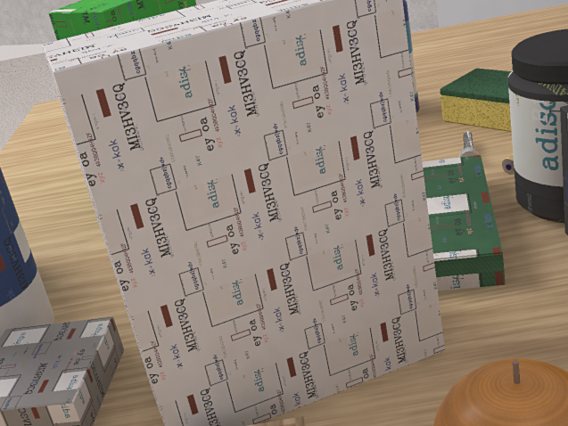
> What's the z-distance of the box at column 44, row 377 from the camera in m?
0.478 m
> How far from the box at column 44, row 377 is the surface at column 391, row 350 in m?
0.198 m
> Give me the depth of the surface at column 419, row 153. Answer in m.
0.420 m
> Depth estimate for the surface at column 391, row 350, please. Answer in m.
0.460 m
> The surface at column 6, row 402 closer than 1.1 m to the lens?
yes
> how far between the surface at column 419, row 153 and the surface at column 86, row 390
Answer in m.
0.227 m
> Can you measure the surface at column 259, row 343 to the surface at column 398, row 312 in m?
0.079 m
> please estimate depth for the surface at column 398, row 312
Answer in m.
0.452 m
